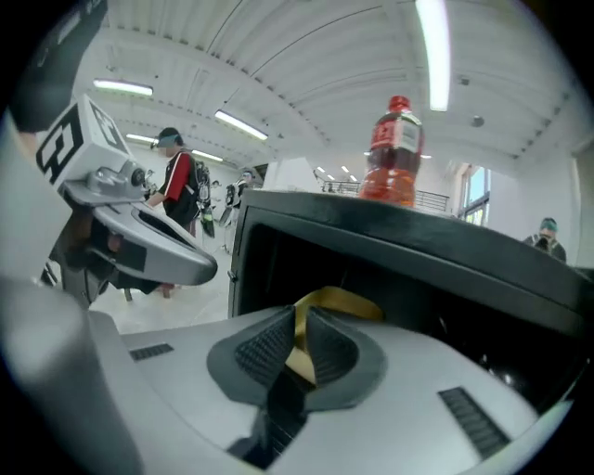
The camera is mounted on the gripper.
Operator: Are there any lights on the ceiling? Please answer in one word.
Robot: Yes
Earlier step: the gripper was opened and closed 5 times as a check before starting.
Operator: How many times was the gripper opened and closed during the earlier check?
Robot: 5 times
Operator: How far are the spot at pixel (x=390, y=158) and the cola bottle at (x=394, y=153) from each other, in meters? Reply in plain English.
Robot: 0.007 meters or so.
Operator: Distance between the spot at pixel (x=394, y=156) and the spot at pixel (x=400, y=134) please
I need it in meters. Reply in plain English.
Robot: approx 0.028 meters
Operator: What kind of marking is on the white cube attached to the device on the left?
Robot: It has black-and-white square patterns that look like printed tracking markers.
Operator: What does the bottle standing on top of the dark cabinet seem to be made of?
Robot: Clear plastic
Operator: Find the distance between the cola bottle at (x=394, y=153) and the camera. I need it in meters. Reply in plain English.
Robot: 0.118 meters from the camera.
